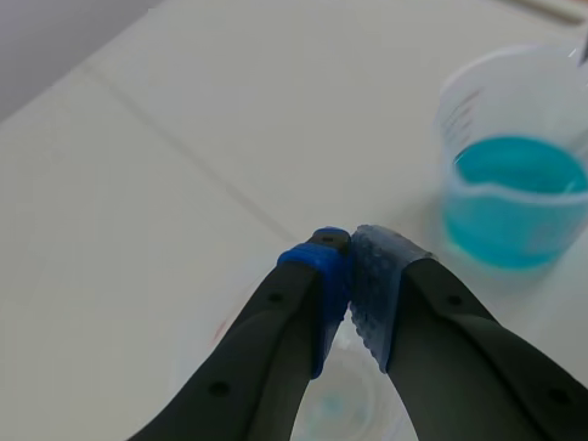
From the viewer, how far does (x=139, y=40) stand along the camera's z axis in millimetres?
454

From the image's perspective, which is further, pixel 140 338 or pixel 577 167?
pixel 140 338

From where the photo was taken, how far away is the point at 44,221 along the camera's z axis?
366 mm

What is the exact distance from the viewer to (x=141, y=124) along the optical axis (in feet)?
1.302

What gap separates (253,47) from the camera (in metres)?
0.416

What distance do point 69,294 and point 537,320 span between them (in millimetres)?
294

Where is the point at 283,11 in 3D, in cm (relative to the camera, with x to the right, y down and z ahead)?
(-0.9, -18.8, 43.2)

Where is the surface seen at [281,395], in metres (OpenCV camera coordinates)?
(-0.002, 0.026, 0.071)

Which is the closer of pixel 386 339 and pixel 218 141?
pixel 386 339

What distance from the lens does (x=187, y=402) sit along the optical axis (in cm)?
5.8

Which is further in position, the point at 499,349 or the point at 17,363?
the point at 17,363

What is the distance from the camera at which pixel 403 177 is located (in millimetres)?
317

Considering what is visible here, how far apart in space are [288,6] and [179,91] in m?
0.127

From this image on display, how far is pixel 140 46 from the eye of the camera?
1.470 ft

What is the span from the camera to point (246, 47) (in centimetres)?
41.8

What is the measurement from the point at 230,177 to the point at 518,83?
0.646ft

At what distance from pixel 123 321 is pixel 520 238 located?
0.242m
